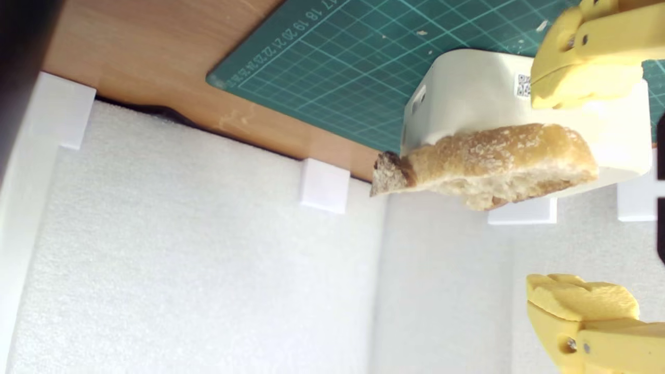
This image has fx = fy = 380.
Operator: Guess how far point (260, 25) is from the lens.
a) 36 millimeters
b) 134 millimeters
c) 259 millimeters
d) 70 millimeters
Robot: c
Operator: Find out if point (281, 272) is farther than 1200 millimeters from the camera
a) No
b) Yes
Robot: a
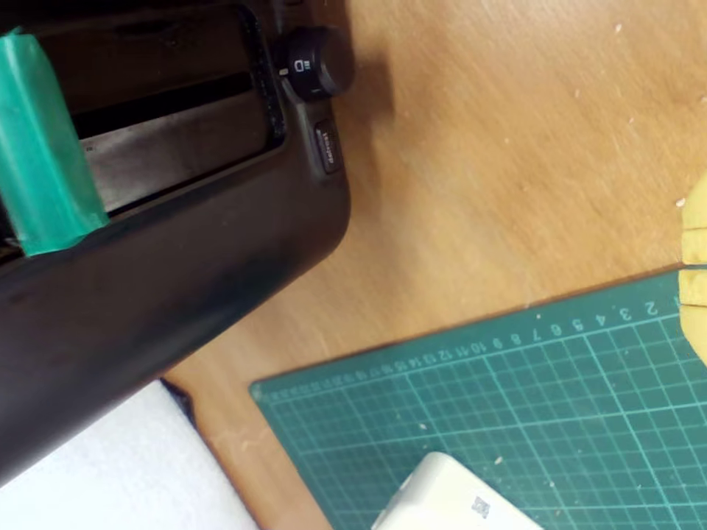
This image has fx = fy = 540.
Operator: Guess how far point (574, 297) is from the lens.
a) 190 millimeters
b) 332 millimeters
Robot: b
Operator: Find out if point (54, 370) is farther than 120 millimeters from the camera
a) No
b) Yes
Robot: b
